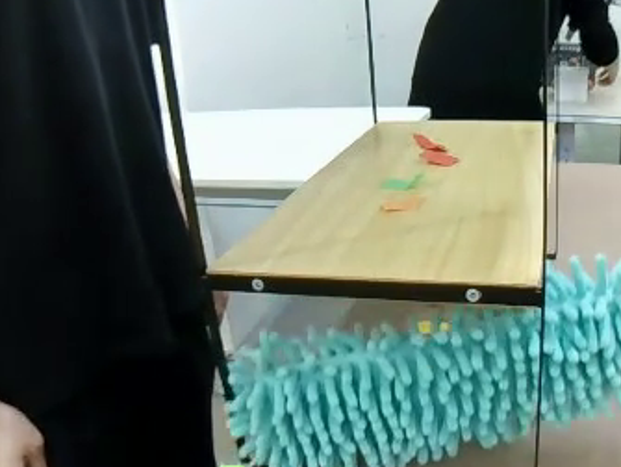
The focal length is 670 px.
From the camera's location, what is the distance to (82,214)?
598 mm

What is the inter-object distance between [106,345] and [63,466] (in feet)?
0.432

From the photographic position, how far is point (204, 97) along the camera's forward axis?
2159 mm

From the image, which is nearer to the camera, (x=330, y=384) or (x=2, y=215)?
(x=330, y=384)

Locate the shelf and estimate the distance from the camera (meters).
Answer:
(486,210), 0.448 meters

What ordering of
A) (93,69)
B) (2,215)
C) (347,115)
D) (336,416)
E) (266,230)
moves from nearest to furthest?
(336,416) → (266,230) → (2,215) → (93,69) → (347,115)

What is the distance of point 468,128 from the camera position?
2.158 ft

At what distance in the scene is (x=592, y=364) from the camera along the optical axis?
0.343 metres

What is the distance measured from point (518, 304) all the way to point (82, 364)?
0.437 m

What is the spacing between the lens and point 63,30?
0.554m

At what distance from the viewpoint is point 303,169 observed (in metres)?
1.291

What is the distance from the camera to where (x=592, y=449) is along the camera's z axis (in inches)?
16.79

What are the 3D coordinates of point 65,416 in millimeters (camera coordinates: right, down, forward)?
(-244, 172, 611)

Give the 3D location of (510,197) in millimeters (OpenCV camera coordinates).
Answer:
(143, -27, 463)

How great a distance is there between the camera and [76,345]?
1.986ft

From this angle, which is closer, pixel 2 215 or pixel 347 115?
pixel 2 215

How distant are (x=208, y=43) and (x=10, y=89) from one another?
171.6cm

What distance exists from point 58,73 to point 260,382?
1.132ft
